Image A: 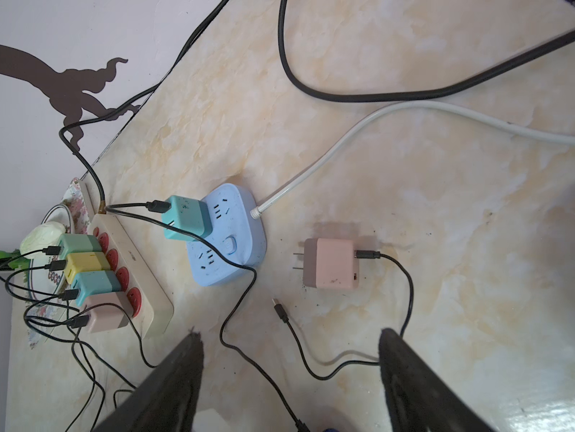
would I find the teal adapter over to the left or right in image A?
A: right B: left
B: left
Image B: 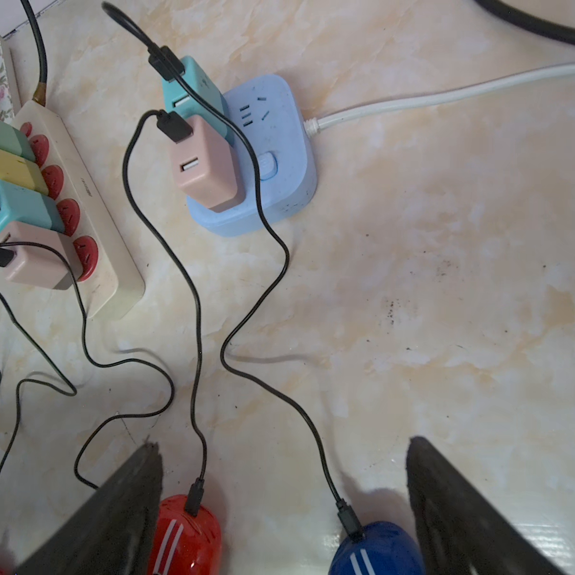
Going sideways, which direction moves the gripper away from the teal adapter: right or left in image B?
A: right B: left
A: right
